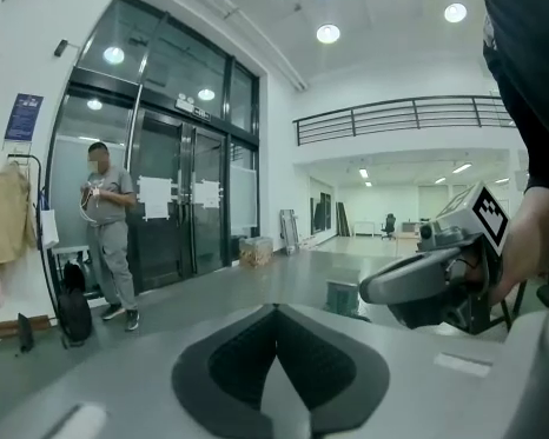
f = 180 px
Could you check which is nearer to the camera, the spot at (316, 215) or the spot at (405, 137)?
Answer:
the spot at (405, 137)
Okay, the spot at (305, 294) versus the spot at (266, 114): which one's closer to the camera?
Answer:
the spot at (305, 294)
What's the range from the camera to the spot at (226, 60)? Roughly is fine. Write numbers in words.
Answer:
two hundred ninety-one centimetres
